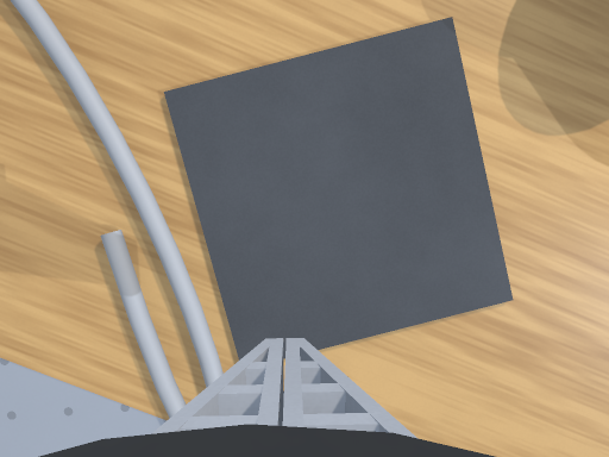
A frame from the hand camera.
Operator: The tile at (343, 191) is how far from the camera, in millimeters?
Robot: ~151 millimeters
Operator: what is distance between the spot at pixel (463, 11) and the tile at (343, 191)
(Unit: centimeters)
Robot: ~7.3 centimeters
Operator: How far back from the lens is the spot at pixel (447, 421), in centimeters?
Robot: ~16.2 centimeters
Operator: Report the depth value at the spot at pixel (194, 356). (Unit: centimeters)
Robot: ~15.8 centimeters
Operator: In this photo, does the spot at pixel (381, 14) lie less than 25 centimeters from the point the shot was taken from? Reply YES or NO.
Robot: YES
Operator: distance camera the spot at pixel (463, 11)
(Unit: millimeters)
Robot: ~149 millimeters
